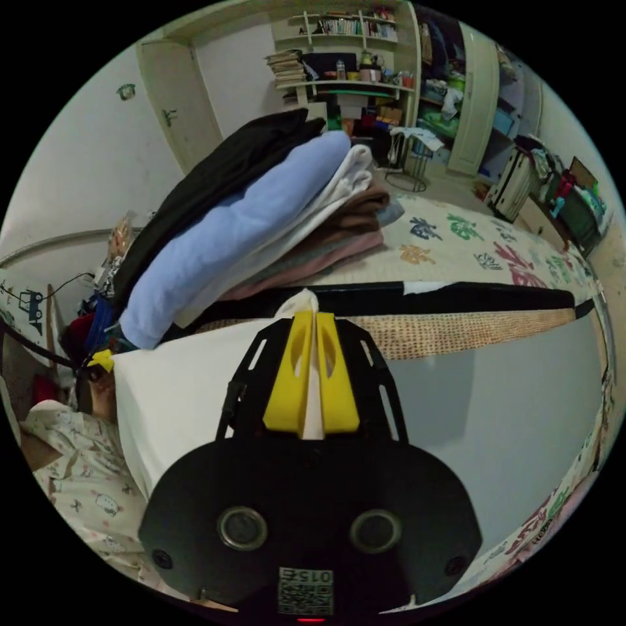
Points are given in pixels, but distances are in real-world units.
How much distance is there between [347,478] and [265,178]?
1.016 ft

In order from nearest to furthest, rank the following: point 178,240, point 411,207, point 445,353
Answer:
point 178,240 → point 445,353 → point 411,207

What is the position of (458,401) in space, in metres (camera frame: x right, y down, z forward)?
(0.272, 0.151, 0.249)

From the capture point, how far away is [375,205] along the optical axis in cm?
27.0

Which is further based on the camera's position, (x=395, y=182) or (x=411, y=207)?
(x=395, y=182)

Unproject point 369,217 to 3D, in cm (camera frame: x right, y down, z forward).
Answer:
(10.9, -18.1, 29.4)

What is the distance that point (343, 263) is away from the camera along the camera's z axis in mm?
426

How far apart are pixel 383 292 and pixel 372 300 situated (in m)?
0.029

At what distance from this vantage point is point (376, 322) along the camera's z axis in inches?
13.72

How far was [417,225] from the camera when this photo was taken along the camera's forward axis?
0.482 meters

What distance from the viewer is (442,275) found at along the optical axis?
379mm

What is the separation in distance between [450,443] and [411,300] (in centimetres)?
29.5

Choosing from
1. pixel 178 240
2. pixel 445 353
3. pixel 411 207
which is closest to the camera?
pixel 178 240

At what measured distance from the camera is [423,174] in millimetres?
1995

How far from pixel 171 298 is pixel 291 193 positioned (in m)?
0.236

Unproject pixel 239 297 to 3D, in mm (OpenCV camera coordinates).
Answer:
(-149, -45, 378)

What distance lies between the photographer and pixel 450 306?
0.351m

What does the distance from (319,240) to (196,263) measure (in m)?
0.212

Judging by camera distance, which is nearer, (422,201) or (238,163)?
(238,163)

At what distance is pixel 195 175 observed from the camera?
0.231 m

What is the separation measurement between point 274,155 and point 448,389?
0.488 metres

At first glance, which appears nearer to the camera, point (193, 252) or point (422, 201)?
point (193, 252)

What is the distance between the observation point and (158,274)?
207 millimetres
